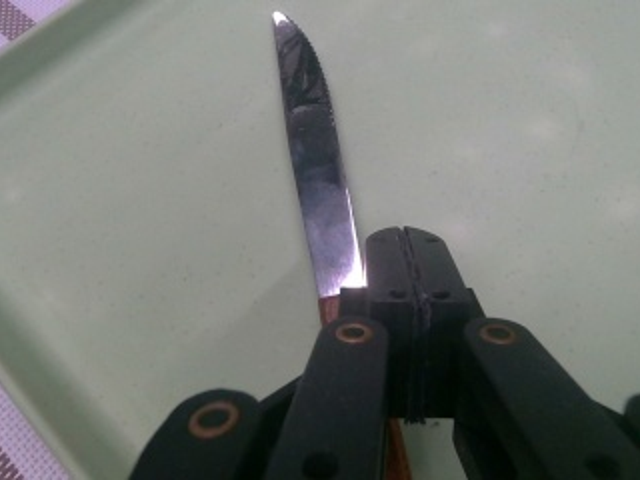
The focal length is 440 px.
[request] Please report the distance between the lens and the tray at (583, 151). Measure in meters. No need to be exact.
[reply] 0.13m
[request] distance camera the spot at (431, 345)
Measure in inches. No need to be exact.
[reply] 3in
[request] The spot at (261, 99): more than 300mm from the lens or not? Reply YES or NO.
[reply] NO
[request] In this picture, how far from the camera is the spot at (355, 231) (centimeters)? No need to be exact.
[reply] 11cm
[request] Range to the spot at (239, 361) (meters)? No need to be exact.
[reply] 0.12m
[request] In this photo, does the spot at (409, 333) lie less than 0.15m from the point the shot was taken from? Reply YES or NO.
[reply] YES
